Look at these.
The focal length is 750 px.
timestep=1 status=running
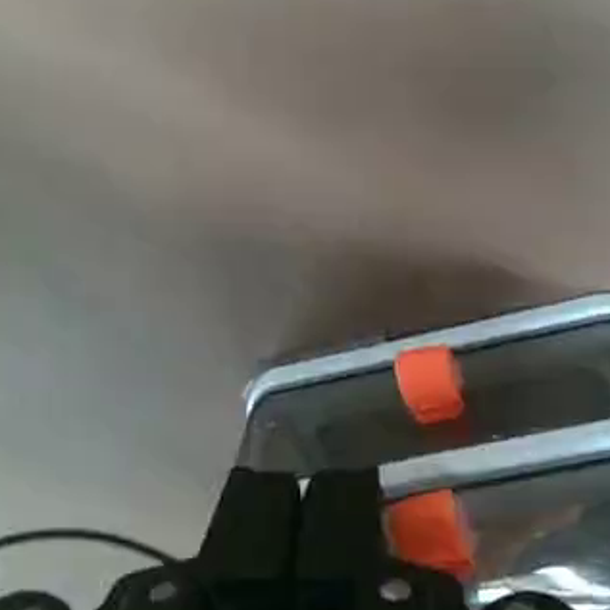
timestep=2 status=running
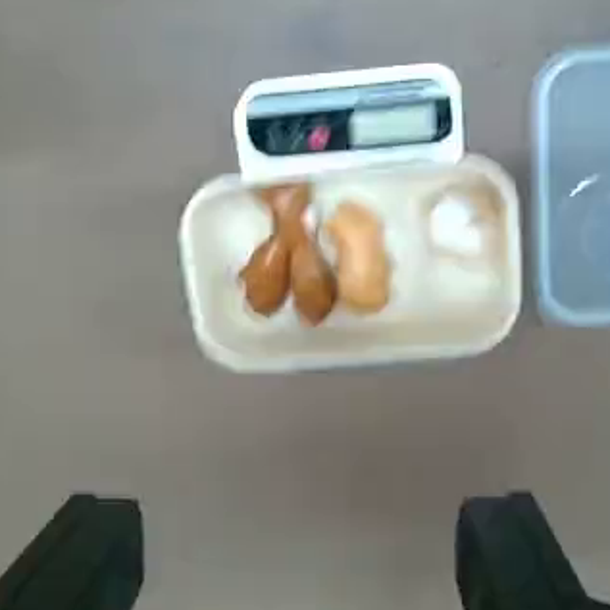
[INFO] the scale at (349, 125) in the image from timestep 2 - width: 62 millimeters
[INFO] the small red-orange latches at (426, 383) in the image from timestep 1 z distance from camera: 197 millimeters
